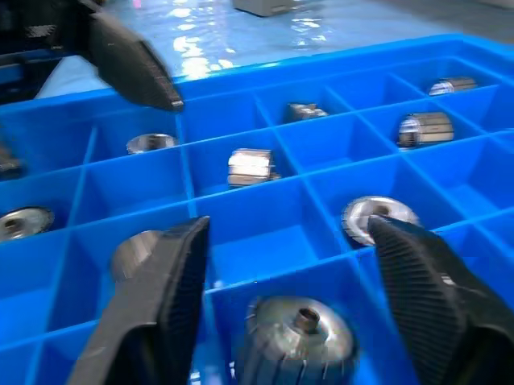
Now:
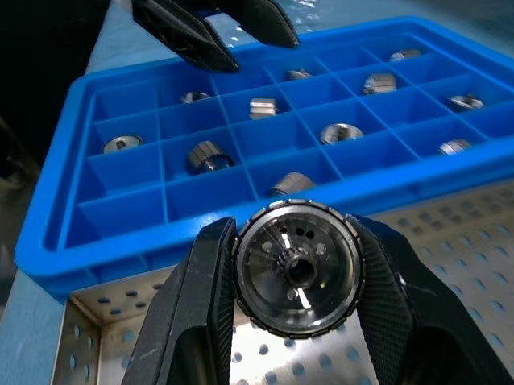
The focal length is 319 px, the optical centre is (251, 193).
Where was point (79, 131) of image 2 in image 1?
out of view
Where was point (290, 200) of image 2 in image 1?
moved
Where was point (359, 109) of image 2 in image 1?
[404, 171]
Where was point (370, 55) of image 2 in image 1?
[405, 85]
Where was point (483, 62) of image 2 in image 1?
out of view
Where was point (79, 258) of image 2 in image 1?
out of view
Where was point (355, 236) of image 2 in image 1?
on the gripper
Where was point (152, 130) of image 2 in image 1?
[76, 197]
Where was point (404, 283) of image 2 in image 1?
on the gripper
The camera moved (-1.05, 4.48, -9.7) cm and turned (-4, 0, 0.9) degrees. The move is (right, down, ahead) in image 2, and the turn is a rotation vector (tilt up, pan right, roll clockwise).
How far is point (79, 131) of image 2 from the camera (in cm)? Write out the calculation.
Match in image 1: out of view, so can't triangulate
Estimated depth ≈ 23.7 cm
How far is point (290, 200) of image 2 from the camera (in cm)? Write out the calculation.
Match in image 1: it moved, so can't triangulate
Estimated depth ≈ 8.8 cm
